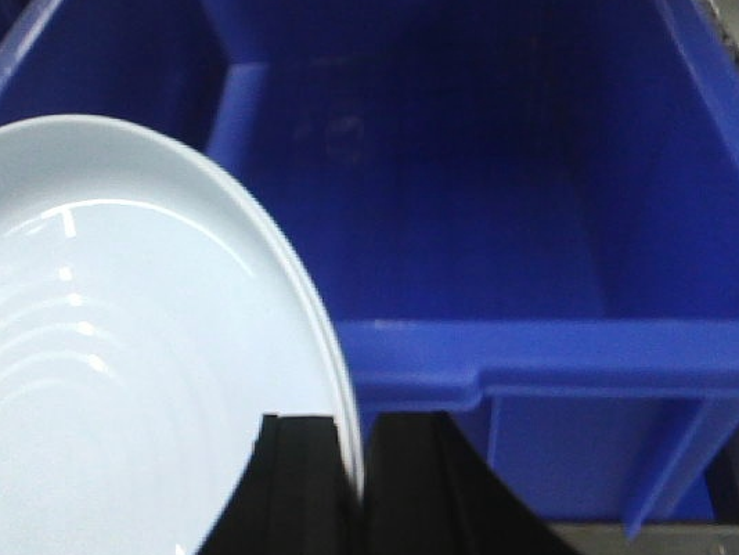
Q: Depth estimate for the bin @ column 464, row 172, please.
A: about 20.5 inches
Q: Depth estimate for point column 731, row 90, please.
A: about 11.3 inches
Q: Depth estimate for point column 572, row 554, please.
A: about 3.0 inches
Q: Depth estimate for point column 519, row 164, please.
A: about 20.5 inches
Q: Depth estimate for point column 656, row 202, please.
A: about 13.5 inches
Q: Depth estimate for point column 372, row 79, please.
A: about 24.1 inches
